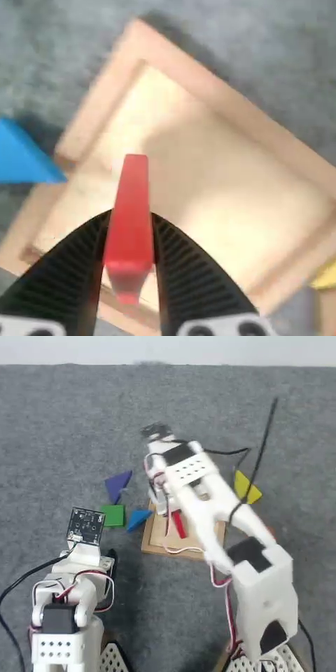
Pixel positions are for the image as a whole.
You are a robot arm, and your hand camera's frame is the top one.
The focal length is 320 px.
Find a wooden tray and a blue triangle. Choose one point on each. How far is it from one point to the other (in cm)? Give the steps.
Wooden tray: at (97, 92), depth: about 11.5 cm
Blue triangle: at (7, 157), depth: about 11.8 cm
Offset in the image plane: about 4.1 cm
Depth offset = 11.8 - 11.5 = 0.3 cm
Total distance = sqrt(offset in the image plane^2 + depth offset^2) = sqrt(4.1^2 + 0.3^2) = 4.1 cm
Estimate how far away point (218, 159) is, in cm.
13.1
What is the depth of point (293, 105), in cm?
12.4
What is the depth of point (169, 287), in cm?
8.9
